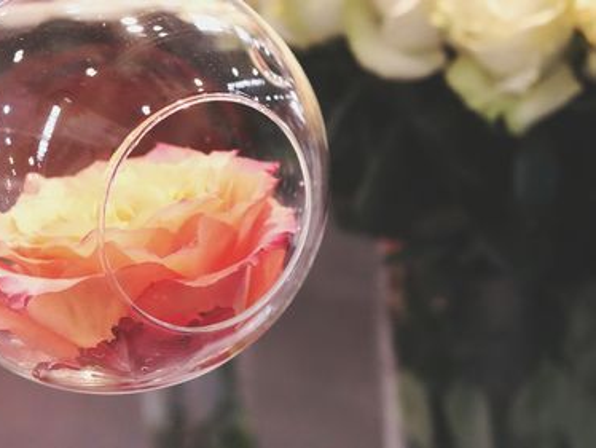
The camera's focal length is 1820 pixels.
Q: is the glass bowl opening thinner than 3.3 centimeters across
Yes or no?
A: no
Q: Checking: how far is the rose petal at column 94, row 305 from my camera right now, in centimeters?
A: 45.9
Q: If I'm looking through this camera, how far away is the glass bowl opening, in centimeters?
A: 46.4
